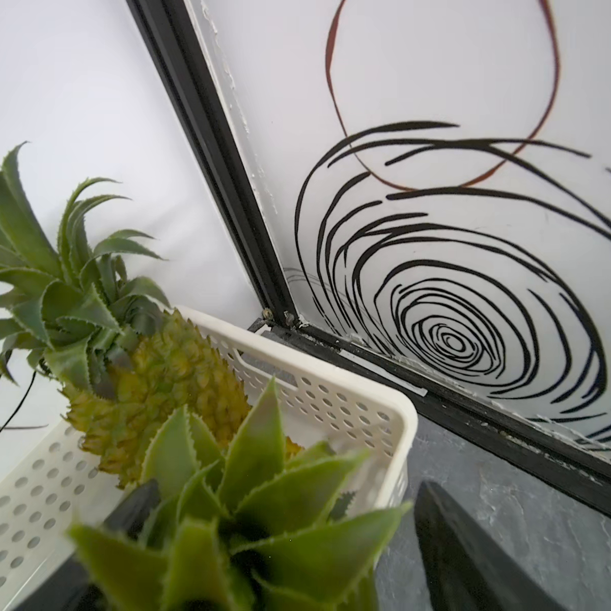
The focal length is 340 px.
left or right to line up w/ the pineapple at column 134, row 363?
left
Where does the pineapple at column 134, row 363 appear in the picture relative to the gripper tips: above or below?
above
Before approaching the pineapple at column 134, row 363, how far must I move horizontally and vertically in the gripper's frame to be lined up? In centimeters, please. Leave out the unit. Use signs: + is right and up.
(-9.4, -3.3)
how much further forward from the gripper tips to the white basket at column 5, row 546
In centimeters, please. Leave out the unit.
9.5
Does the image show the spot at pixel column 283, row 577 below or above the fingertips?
below
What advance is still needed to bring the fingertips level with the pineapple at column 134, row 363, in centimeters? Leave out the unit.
10.4
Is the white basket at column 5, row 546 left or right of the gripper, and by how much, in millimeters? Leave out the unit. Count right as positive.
-223
